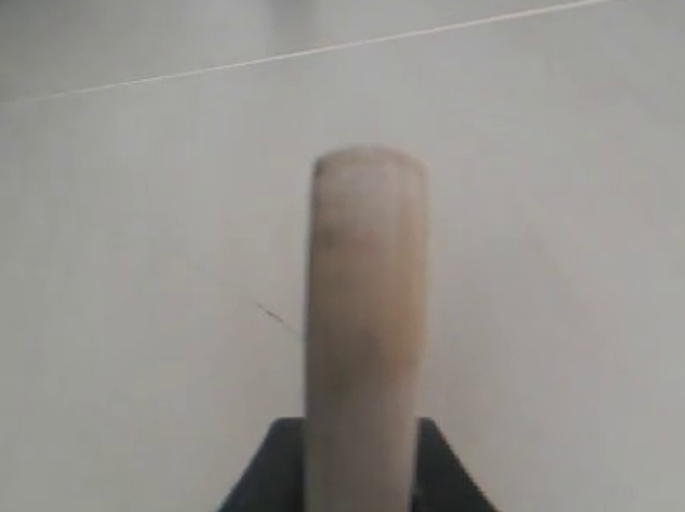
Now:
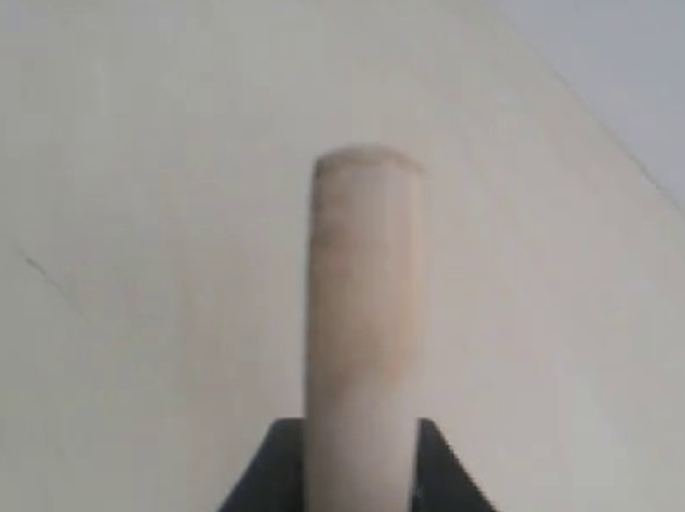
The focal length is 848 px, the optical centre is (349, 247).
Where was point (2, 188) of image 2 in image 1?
[233, 245]
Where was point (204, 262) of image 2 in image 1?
[431, 302]
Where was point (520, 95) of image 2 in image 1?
out of view
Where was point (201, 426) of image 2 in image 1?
hidden
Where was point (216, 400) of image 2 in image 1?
[458, 442]
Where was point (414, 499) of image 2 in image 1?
on the gripper
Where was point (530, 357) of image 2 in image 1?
out of view
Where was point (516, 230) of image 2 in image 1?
out of view
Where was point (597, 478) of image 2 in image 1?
out of view
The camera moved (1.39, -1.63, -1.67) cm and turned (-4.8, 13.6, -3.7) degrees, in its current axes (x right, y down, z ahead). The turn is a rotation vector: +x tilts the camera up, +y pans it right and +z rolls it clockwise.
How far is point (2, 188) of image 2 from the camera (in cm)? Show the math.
Match in image 1: (233, 245)
Lens distortion: small
Without the rotation = (233, 245) rotated by (4.8, -13.6, 3.7) degrees = (19, 156)
Shift in y = 156 − 188 = -32 px
Pixels from centre = 156 − 247 = -91 px
Depth = (focal length × move down − pixels from centre × move ahead) ÷ shift = (848 × (-1.63) − (-91) × (-1.67)) ÷ (-32) = (-1382.24 − 151.97) ÷ (-32) = -1534.21 ÷ (-32) = 47.9 cm
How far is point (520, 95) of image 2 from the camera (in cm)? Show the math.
Match in image 1: out of view, so can't triangulate
Depth by eye ≈ 59.2 cm
